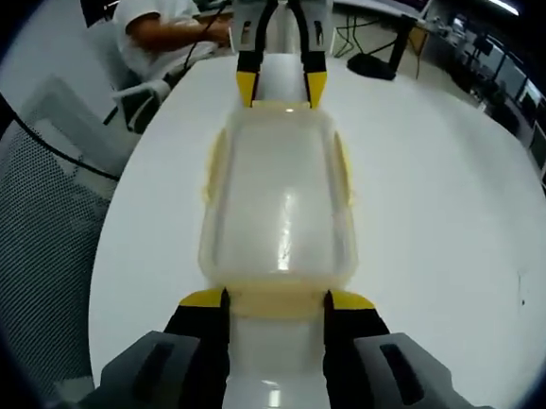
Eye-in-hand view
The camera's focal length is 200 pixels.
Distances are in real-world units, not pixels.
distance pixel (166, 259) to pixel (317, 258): 12.0 centimeters
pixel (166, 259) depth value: 14.4 centimeters
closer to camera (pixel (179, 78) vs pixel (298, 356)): pixel (298, 356)
